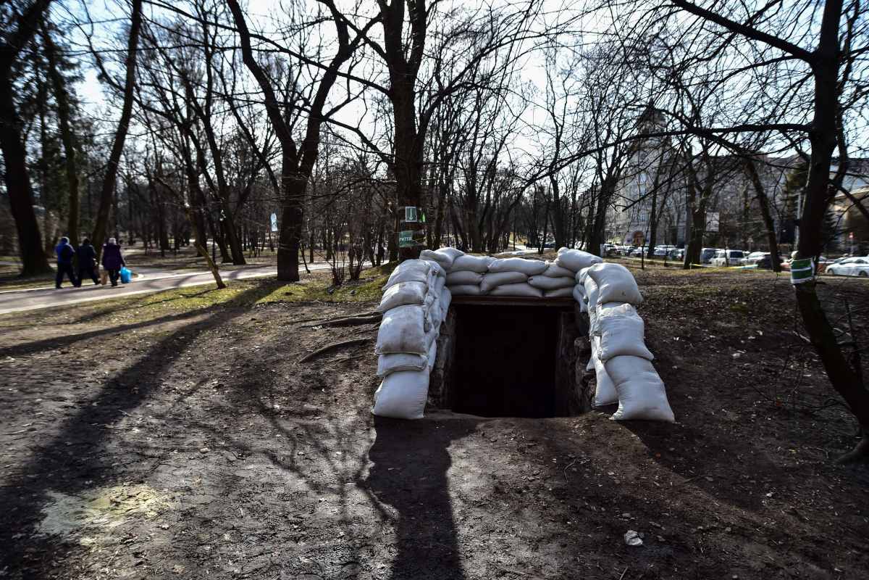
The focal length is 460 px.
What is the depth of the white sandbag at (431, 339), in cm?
467.6
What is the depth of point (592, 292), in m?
4.801
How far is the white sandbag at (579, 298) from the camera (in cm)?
542.6
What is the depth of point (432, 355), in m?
4.609
